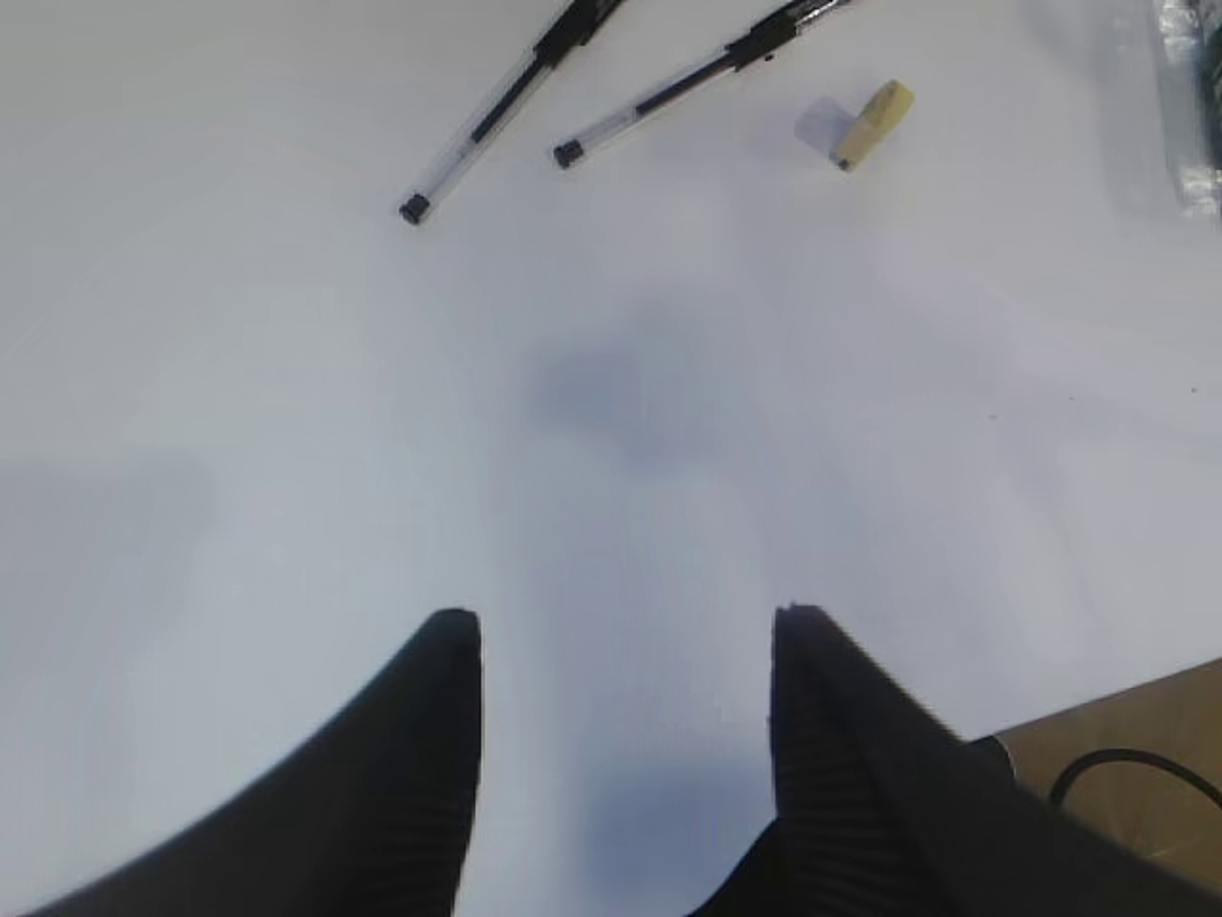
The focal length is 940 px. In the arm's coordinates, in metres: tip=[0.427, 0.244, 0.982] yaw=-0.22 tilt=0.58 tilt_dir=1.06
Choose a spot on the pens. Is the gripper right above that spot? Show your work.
Pens: at (506, 106)
Going straight down, the gripper lands at: (507, 629)
Gap right in the picture ≈ -0.006 m
Gap up in the picture ≈ 0.195 m
Picture right, in the arm's axes = (cos(yaw), sin(yaw)) = (cos(-0.22), sin(-0.22)) = (0.976, -0.218)
Picture up, in the arm's axes = (-sin(yaw), cos(yaw)) = (0.218, 0.976)
Move = gap right × picture right + gap up × picture up = -0.006 × (0.976, -0.218) + 0.195 × (0.218, 0.976) = (0.037, 0.192) m
Goal = tip + move = (0.427, 0.244) + (0.037, 0.192) = (0.464, 0.436) m
Distance to move = √(0.037² + 0.192²) = 0.196 m
Lined up (within 0.02 m)? 0.196 ≥ 0.02, so no
